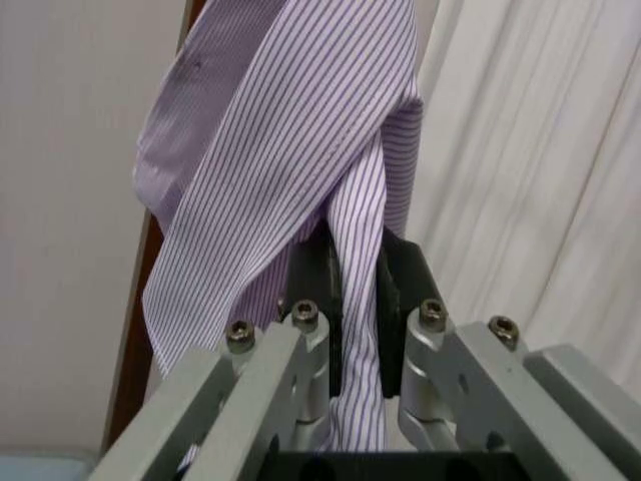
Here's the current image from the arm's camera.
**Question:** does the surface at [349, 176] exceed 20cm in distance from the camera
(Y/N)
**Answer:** N

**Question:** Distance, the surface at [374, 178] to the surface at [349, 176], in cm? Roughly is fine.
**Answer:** 1cm

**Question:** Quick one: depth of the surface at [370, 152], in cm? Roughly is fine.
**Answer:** 12cm

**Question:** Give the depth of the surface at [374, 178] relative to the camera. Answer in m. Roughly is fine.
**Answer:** 0.12m

